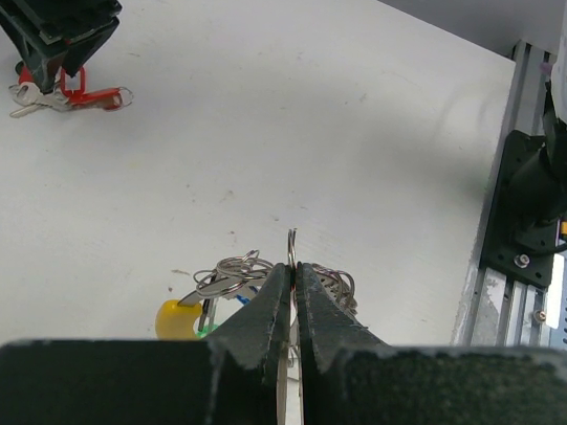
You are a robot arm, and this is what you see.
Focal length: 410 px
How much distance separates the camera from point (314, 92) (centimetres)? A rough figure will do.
47 centimetres.
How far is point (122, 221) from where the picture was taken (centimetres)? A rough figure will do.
36 centimetres.
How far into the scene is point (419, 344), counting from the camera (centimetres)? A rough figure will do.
34 centimetres.
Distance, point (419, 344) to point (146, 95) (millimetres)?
359 millimetres.
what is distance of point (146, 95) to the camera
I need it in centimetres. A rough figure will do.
43 centimetres.
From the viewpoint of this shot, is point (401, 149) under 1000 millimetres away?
Yes.
